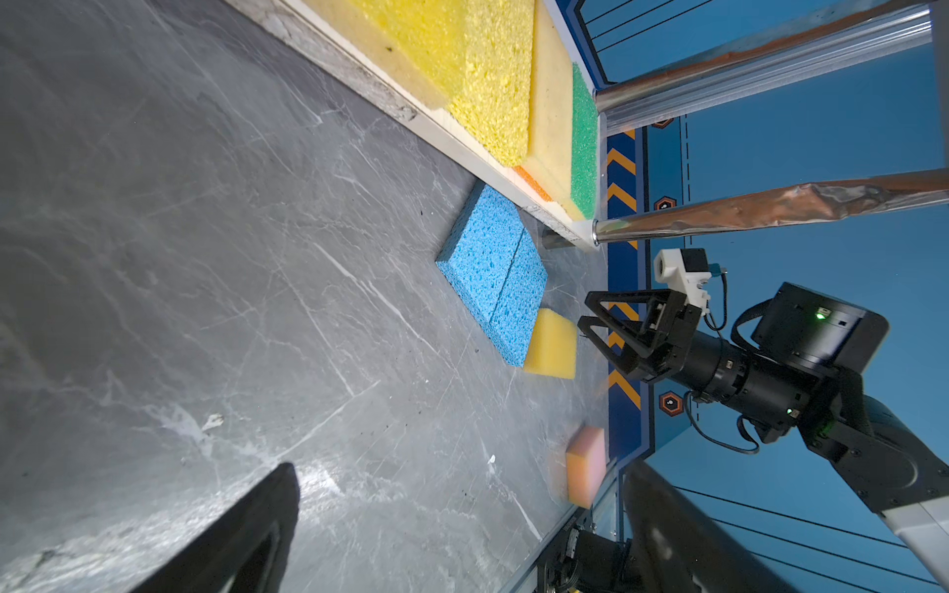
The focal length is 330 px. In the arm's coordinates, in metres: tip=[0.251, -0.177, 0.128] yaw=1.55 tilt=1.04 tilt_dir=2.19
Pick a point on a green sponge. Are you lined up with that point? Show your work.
Green sponge: at (584, 107)
Spot straight below the gripper: (264, 415)
Offset right in the image ~ 0.229 m
Offset up in the image ~ 0.227 m
Image right, in the arm's axes = (cos(yaw), sin(yaw)) = (cos(1.55), sin(1.55)) = (0.021, 1.000)
Image up, in the arm's axes = (-sin(yaw), cos(yaw)) = (-1.000, 0.021)
Move = offset right * image right + offset up * image up = 0.229 * (0.021, 1.000) + 0.227 * (-1.000, 0.021) = (-0.222, 0.234) m
New position = tip + move = (0.251, -0.177) + (-0.222, 0.234) = (0.029, 0.057) m
Length of the move = sqrt((-0.222)**2 + 0.234**2) = 0.323 m
Lined up (within 0.02 m)? 0.323 >= 0.02, so no
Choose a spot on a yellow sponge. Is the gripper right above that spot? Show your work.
Yellow sponge: at (551, 351)
Spot straight below the gripper: (264, 415)
Offset right in the image ~ 0.304 m
Offset up in the image ~ 0.008 m
Image right, in the arm's axes = (cos(yaw), sin(yaw)) = (cos(1.55), sin(1.55)) = (0.021, 1.000)
Image up, in the arm's axes = (-sin(yaw), cos(yaw)) = (-1.000, 0.021)
Move = offset right * image right + offset up * image up = 0.304 * (0.021, 1.000) + 0.008 * (-1.000, 0.021) = (-0.002, 0.304) m
New position = tip + move = (0.251, -0.177) + (-0.002, 0.304) = (0.249, 0.127) m
Length of the move = sqrt((-0.002)**2 + 0.304**2) = 0.304 m
Lined up (within 0.02 m)? 0.304 >= 0.02, so no
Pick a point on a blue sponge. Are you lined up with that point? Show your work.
Blue sponge: at (476, 256)
Spot straight below the gripper: (264, 415)
Offset right in the image ~ 0.157 m
Offset up in the image ~ 0.094 m
Image right, in the arm's axes = (cos(yaw), sin(yaw)) = (cos(1.55), sin(1.55)) = (0.021, 1.000)
Image up, in the arm's axes = (-sin(yaw), cos(yaw)) = (-1.000, 0.021)
Move = offset right * image right + offset up * image up = 0.157 * (0.021, 1.000) + 0.094 * (-1.000, 0.021) = (-0.091, 0.159) m
New position = tip + move = (0.251, -0.177) + (-0.091, 0.159) = (0.160, -0.018) m
Length of the move = sqrt((-0.091)**2 + 0.159**2) = 0.183 m
Lined up (within 0.02 m)? 0.183 >= 0.02, so no
